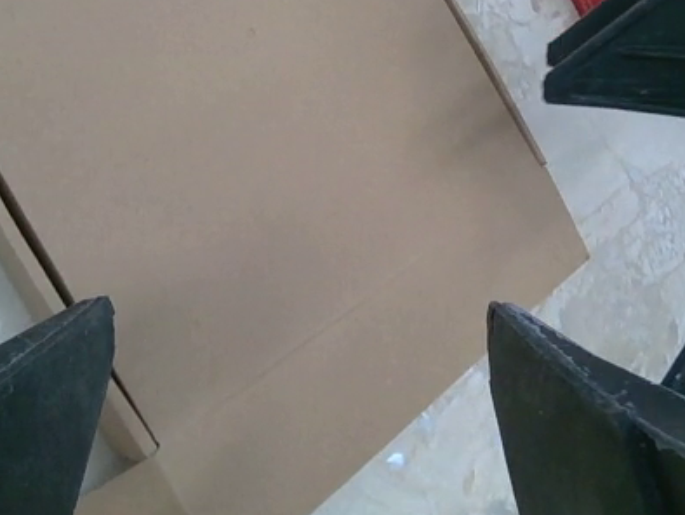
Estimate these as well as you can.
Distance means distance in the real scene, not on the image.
dist point (9,291) to point (461,496): 0.25 m.
far object point (117,107) vs point (461,496): Point (461,496).
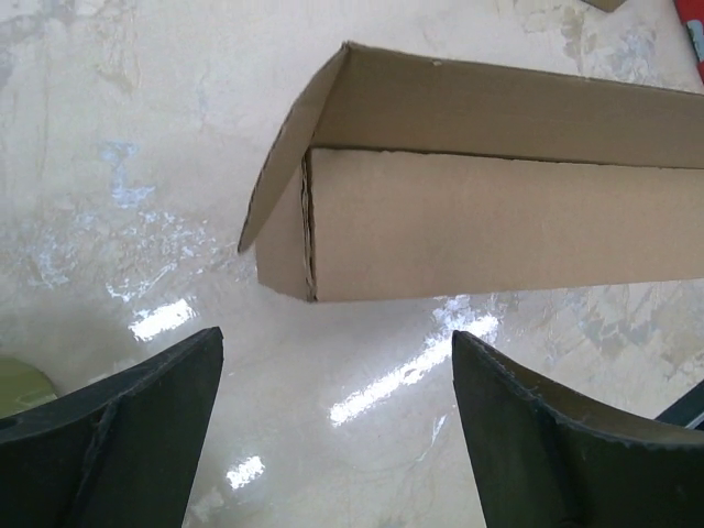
dist point (176,196) to point (160,449): 0.29 m.
far object point (515,403) vs point (176,196): Point (176,196).
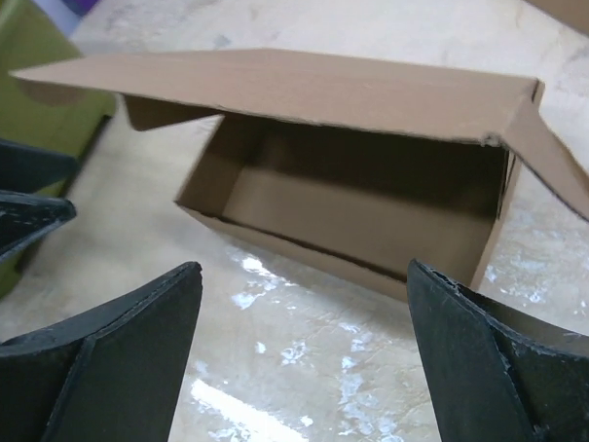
dist point (157,315) to point (291,228): 0.26 m.
far object point (43,251) vs point (568,321): Point (43,251).
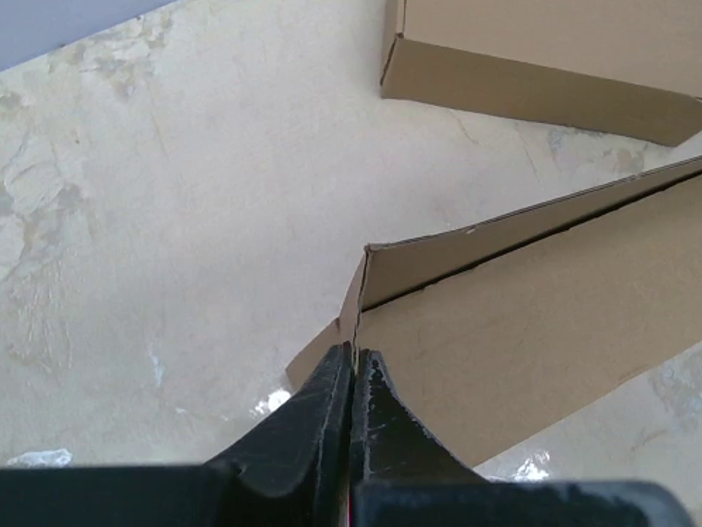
dist point (656,277) to point (85,215): 0.34 m.
far object point (85,215) vs point (656,277): Point (85,215).
